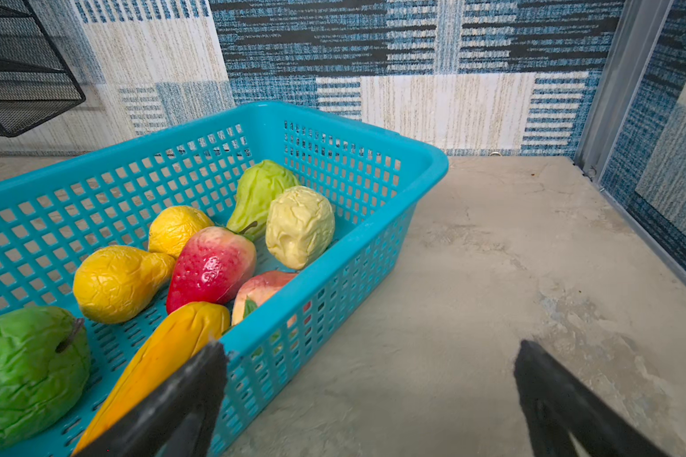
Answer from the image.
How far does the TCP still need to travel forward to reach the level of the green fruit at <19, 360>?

~4.9 cm

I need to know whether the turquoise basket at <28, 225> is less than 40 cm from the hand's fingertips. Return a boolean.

true

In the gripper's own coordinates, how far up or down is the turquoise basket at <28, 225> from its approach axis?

down: 4.0 cm

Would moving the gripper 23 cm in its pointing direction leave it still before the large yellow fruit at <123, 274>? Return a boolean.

false

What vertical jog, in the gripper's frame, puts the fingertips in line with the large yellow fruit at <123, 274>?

down: 7.1 cm

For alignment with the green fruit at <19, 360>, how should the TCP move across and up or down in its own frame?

left: 19.4 cm / down: 6.6 cm

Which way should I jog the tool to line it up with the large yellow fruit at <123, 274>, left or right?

left

